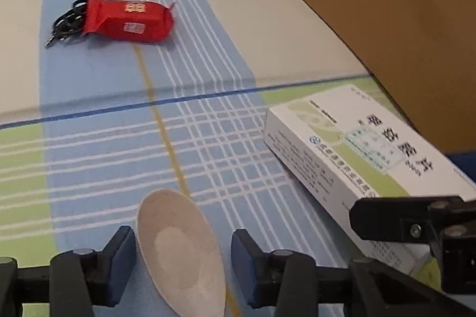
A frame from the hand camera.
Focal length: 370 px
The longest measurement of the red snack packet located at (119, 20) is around 6.3 centimeters.
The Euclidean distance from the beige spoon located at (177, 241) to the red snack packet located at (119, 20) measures 16.0 centimeters.
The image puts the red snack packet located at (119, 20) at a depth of 24.1 centimeters.
